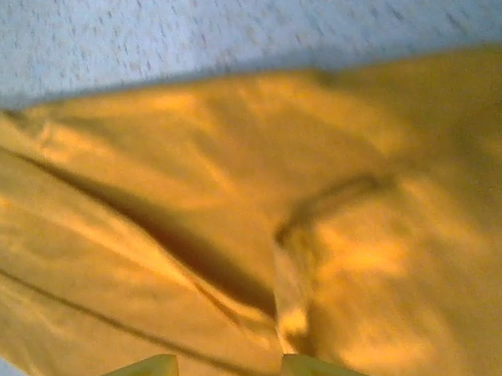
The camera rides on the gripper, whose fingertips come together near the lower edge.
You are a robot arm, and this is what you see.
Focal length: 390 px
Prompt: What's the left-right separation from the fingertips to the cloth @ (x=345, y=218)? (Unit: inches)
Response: right by 1.7 inches

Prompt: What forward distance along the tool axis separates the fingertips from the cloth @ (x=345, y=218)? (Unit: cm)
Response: 6.6 centimeters

